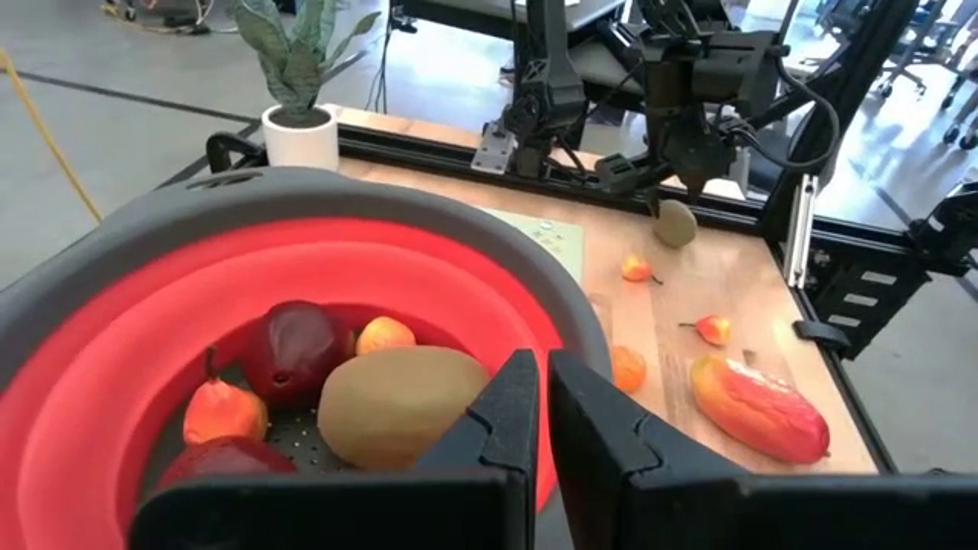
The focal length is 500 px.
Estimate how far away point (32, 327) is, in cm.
15.9
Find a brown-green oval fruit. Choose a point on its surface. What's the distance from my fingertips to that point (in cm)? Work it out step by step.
Where the fingertips would meet: pixel (538, 366), depth ≈ 11.0 cm
Brown-green oval fruit: pixel (399, 391), depth ≈ 17.9 cm
Forward = object depth - fingertip depth = 17.9 - 11.0 = 6.9 cm
Right of the fingertips ≈ -4.4 cm
Down from the fingertips ≈ 2.1 cm
Straight-line distance = √(forward² + right² + down²) = √(6.9² + (-4.4)² + 2.1²) = 8.4 cm
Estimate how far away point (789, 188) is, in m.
0.671
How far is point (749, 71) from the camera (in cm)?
44.6
